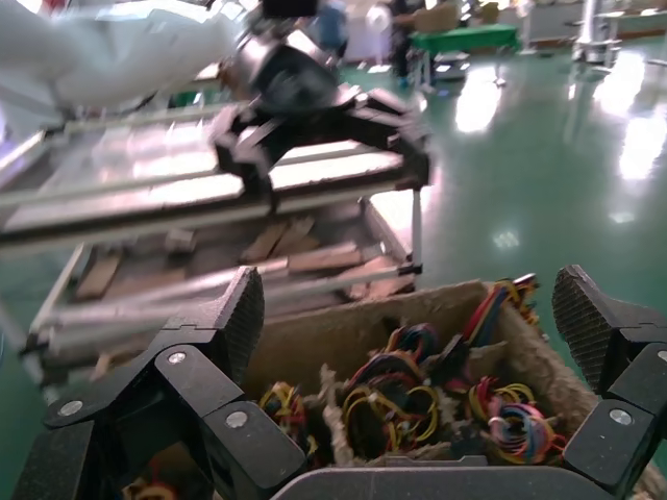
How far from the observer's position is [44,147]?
1.409 m

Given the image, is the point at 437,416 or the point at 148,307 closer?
the point at 437,416

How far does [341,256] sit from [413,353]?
1047 millimetres

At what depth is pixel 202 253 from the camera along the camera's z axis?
1.575 metres

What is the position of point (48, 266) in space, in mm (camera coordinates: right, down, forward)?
(-1278, 74, 2166)

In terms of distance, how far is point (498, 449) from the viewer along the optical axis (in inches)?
13.04

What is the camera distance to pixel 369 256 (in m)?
1.463

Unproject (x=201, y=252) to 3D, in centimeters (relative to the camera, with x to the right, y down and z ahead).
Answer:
(-44.1, 0.9, 158.6)

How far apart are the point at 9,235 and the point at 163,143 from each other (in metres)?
0.529

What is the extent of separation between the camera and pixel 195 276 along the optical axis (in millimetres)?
1452

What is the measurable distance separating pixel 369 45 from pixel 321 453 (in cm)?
632.6

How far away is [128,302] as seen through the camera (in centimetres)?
127.2

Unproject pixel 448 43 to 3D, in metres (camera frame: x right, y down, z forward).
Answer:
(1.178, -2.111, 4.548)

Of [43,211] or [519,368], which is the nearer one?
[519,368]

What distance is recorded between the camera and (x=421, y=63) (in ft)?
16.640

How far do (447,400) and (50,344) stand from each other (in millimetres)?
1040

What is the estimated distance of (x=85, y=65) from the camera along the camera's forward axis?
1.735 feet

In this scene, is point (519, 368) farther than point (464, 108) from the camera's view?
No

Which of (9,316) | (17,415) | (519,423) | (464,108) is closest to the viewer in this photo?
(519,423)

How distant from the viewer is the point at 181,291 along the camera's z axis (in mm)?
1320

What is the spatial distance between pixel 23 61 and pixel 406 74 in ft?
17.455

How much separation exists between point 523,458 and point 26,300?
2.131 m

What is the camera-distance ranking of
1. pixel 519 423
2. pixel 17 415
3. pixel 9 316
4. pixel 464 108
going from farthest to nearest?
pixel 464 108 → pixel 17 415 → pixel 9 316 → pixel 519 423
